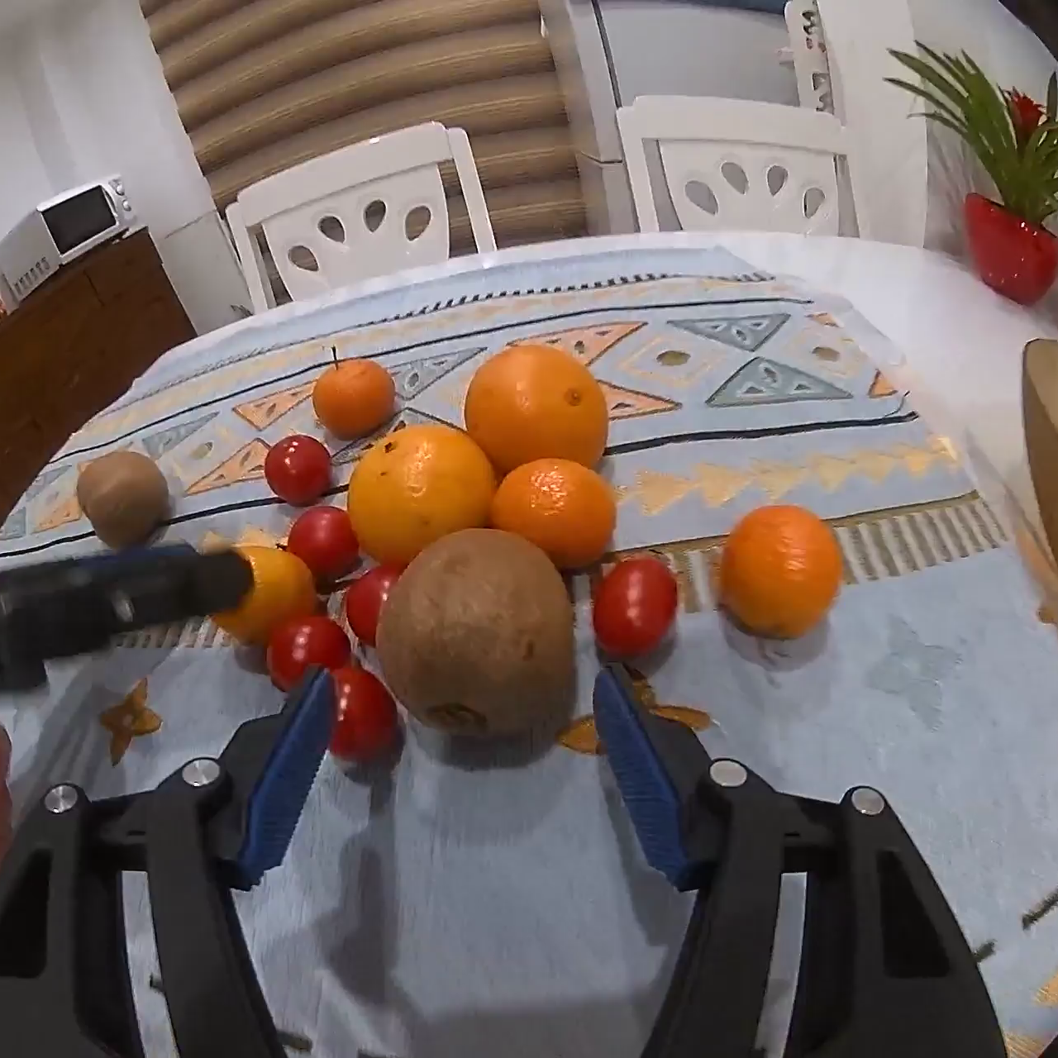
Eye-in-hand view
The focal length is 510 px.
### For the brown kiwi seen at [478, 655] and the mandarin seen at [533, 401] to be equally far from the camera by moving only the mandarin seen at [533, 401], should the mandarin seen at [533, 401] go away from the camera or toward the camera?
toward the camera

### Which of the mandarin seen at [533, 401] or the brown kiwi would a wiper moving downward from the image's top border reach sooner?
the mandarin

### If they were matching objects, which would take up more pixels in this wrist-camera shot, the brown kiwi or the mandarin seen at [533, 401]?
the brown kiwi

